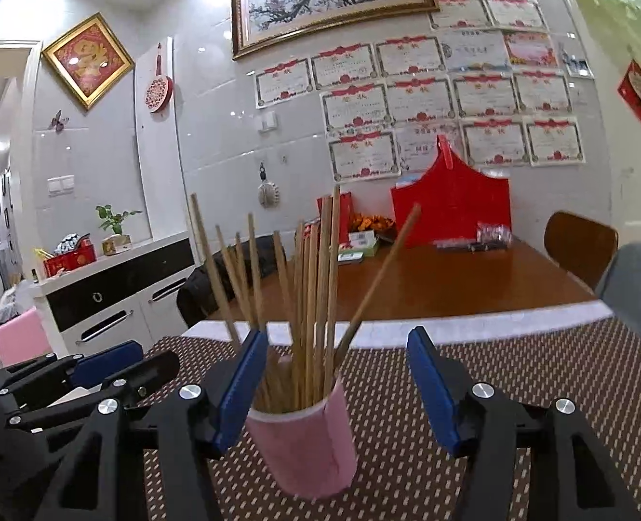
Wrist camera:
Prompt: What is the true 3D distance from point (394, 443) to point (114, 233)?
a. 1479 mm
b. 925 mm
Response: a. 1479 mm

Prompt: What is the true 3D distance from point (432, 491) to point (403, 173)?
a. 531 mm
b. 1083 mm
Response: b. 1083 mm

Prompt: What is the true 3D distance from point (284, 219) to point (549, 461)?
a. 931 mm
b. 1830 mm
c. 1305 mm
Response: c. 1305 mm

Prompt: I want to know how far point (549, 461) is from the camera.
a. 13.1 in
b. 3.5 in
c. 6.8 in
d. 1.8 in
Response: d. 1.8 in

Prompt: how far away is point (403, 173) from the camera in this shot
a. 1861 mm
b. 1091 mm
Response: b. 1091 mm

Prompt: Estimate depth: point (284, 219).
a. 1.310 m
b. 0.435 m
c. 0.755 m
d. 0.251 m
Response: a. 1.310 m

